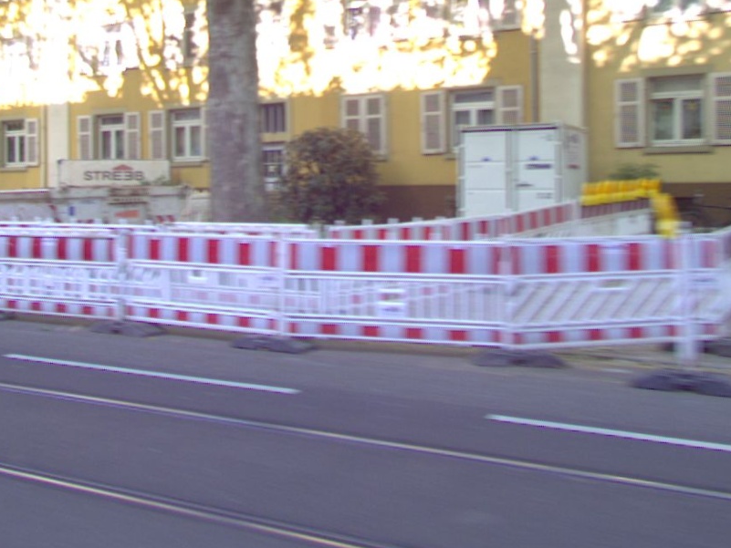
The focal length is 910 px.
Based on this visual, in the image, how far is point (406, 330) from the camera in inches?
412

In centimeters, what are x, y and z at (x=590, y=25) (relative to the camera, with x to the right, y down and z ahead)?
(539, -585, 2225)

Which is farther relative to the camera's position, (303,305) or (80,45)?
(80,45)

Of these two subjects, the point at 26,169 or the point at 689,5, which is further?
the point at 26,169

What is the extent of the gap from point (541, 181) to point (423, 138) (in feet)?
16.8

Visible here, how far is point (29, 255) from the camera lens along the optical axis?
10.3 metres

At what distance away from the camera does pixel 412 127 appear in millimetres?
23867

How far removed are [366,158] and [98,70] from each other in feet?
36.3

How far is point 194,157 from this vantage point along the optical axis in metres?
27.6

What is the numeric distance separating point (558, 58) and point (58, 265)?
1529 centimetres

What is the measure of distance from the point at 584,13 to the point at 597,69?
134 centimetres

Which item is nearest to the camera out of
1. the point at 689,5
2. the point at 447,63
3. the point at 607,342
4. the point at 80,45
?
the point at 607,342

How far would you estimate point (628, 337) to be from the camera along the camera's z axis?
8519 millimetres

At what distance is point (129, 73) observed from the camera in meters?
27.8

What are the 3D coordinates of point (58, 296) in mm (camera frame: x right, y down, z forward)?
(-3474, 270, 10069)

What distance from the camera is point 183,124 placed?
27659 mm

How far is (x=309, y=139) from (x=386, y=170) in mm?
2668

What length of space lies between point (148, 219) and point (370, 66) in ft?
34.7

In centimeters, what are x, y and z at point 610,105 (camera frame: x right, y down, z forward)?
(577, -394, 2225)

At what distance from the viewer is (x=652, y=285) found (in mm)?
8548

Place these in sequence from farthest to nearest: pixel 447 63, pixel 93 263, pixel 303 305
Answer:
pixel 447 63 > pixel 303 305 > pixel 93 263

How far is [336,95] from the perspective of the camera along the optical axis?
24739mm

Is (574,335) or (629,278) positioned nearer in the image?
(629,278)
